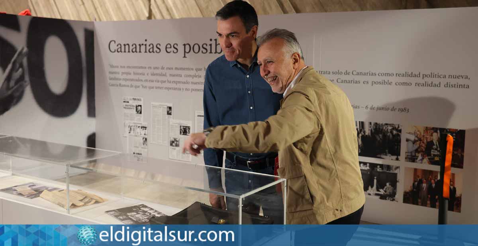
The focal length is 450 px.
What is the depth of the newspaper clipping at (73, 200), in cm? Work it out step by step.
Endpoints: (41, 198), (104, 198)
True size: about 31.2 cm
Size in the image = 104 - 41 = 63 px
Distance = focal length * true size / size in the image = 450 * 31.2 / 63 = 222.9 cm
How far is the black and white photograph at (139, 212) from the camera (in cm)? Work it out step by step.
Endpoints: (105, 211), (165, 214)
True size: about 27.7 cm
Size in the image = sqrt((165 - 105)^2 + (214 - 211)^2) = 60 px
Distance = focal length * true size / size in the image = 450 * 27.7 / 60 = 207.8 cm
